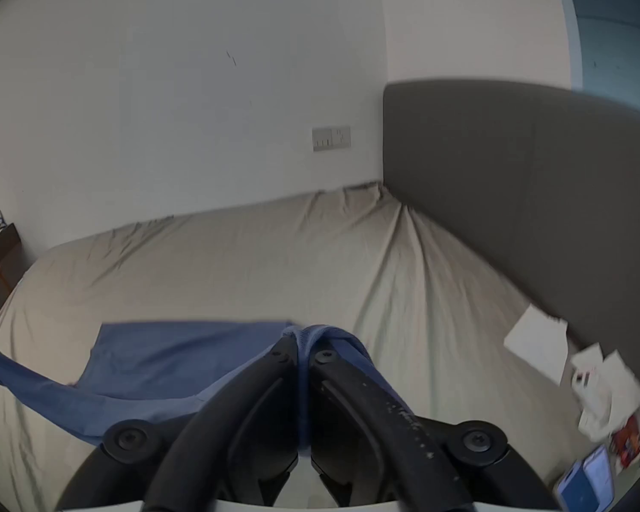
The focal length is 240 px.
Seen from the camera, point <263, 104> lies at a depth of 840 millimeters.
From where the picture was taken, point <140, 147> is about 775 millimeters away.
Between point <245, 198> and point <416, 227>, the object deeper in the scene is point <245, 198>.
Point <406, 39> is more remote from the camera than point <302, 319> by 155 millimeters.
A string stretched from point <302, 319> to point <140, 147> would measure 972 millimeters.
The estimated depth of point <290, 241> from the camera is 771 millimeters.
